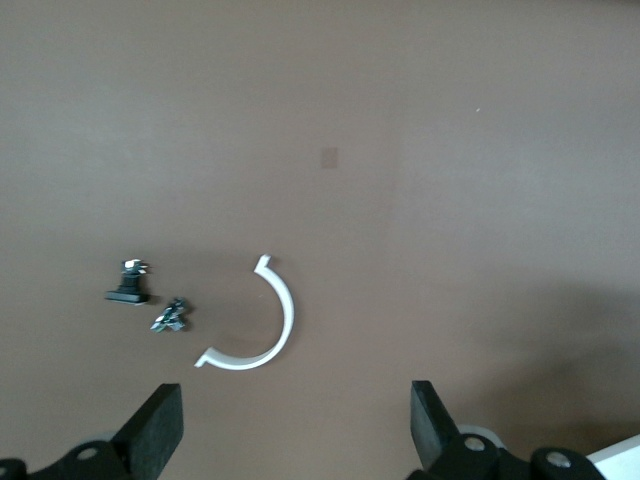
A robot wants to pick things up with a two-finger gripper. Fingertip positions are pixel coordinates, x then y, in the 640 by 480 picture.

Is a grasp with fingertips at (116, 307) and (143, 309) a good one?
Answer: No

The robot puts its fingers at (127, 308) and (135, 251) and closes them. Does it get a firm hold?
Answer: Yes

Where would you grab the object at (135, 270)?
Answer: [[102, 299], [152, 283]]

